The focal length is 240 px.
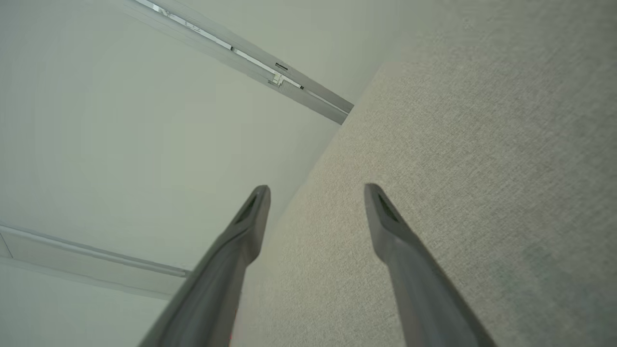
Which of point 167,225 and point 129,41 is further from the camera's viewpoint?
point 167,225

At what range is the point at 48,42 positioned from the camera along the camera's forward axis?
549mm

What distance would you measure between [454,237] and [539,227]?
1.93 inches

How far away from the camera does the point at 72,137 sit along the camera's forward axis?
69.4 centimetres

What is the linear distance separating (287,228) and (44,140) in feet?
2.684

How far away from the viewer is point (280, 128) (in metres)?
0.748

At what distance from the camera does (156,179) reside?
2.682 ft

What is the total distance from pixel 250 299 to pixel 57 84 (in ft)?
2.485

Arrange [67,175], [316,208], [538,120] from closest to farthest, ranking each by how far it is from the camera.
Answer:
1. [538,120]
2. [316,208]
3. [67,175]

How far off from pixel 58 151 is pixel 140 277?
0.624 metres

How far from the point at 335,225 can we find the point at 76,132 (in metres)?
0.844

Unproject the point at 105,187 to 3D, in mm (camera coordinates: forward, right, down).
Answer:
(810, -707, 54)

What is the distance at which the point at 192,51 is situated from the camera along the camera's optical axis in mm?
609

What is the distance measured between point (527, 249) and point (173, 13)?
74.8cm

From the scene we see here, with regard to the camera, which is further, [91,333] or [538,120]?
[91,333]

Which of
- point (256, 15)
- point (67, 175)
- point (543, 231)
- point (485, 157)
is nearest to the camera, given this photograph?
point (543, 231)

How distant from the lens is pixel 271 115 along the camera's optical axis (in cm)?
72.3

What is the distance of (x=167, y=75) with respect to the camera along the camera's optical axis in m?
0.635

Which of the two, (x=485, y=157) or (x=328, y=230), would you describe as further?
(x=328, y=230)

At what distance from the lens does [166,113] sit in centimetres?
69.2

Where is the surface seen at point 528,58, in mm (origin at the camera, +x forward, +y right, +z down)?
(166, 161, -83)

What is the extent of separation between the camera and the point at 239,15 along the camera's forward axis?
0.577m

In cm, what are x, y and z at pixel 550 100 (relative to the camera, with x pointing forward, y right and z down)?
(14.4, 15.4, -4.6)
